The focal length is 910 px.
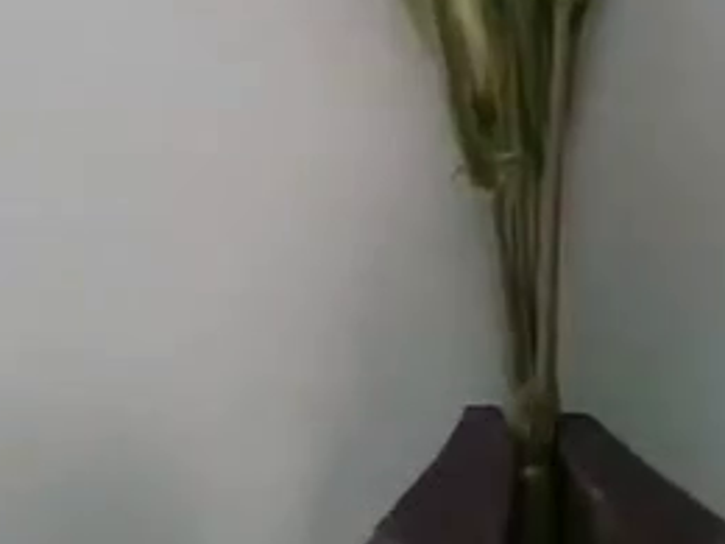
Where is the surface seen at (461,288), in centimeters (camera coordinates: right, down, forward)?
(1.2, 0.2, 10.3)

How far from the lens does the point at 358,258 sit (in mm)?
104

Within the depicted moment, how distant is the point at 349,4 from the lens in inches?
4.15

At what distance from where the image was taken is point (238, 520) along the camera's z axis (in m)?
0.10

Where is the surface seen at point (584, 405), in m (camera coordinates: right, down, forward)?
(0.026, 0.016, 0.102)

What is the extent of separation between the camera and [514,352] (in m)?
0.10

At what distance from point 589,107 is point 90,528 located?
0.246 feet

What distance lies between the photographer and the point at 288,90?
0.11 m

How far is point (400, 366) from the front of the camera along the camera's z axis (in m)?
0.10

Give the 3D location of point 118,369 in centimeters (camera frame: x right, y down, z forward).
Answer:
(-2.8, 1.1, 10.6)

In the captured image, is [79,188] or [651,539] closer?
[651,539]

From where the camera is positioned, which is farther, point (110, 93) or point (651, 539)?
point (110, 93)

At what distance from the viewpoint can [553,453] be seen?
0.313 feet

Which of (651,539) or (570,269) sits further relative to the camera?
(570,269)

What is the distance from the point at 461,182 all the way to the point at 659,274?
0.083 ft

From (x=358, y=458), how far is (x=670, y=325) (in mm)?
39

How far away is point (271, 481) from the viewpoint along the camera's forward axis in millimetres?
104

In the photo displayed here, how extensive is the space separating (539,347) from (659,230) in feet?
0.06

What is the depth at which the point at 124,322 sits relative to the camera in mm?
106
